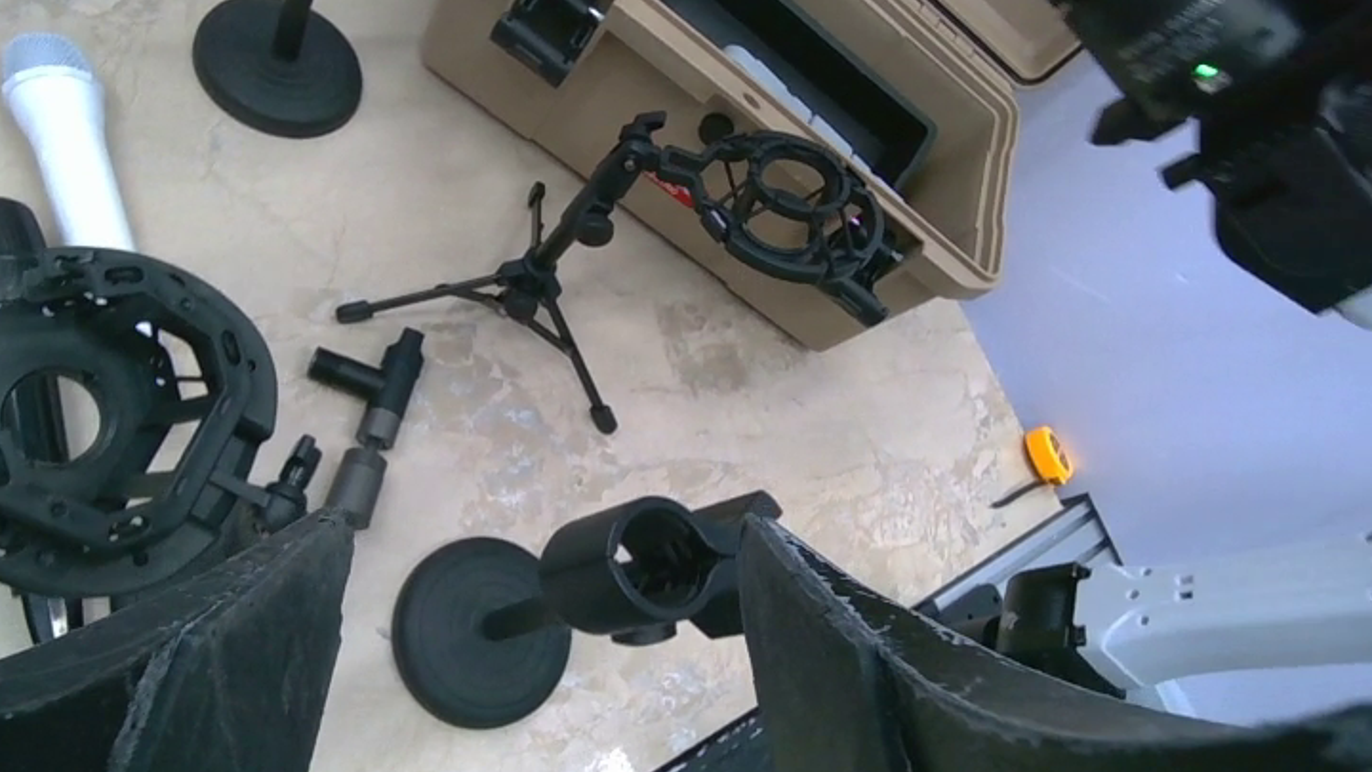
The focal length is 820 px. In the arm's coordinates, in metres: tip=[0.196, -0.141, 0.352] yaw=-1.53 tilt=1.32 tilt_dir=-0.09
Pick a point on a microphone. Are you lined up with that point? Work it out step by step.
Microphone: pixel (52, 90)
Going straight down, the gripper lands at: (278, 691)
Offset right in the image ~ -0.171 m
Offset up in the image ~ 0.296 m
Image right, in the arm's axes = (cos(yaw), sin(yaw)) = (cos(-1.53), sin(-1.53)) = (0.041, -0.999)
Image up, in the arm's axes = (-sin(yaw), cos(yaw)) = (0.999, 0.041)
Move = offset right * image right + offset up * image up = -0.171 * (0.041, -0.999) + 0.296 * (0.999, 0.041) = (0.289, 0.183) m
Target = tip + move = (0.196, -0.141) + (0.289, 0.183) = (0.485, 0.042) m
Length of the move = sqrt(0.289**2 + 0.183**2) = 0.342 m
Lined up (within 0.02 m)? 0.342 >= 0.02, so no
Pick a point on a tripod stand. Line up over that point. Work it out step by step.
Tripod stand: pixel (519, 290)
Going straight down, the gripper lands at: (278, 691)
Offset right in the image ~ 0.103 m
Offset up in the image ~ 0.242 m
Image right, in the arm's axes = (cos(yaw), sin(yaw)) = (cos(-1.53), sin(-1.53)) = (0.041, -0.999)
Image up, in the arm's axes = (-sin(yaw), cos(yaw)) = (0.999, 0.041)
Move = offset right * image right + offset up * image up = 0.103 * (0.041, -0.999) + 0.242 * (0.999, 0.041) = (0.246, -0.093) m
Target = tip + move = (0.196, -0.141) + (0.246, -0.093) = (0.442, -0.234) m
Length of the move = sqrt(0.246**2 + (-0.093)**2) = 0.263 m
Lined up to begin with (within 0.02 m)? 0.263 >= 0.02, so no
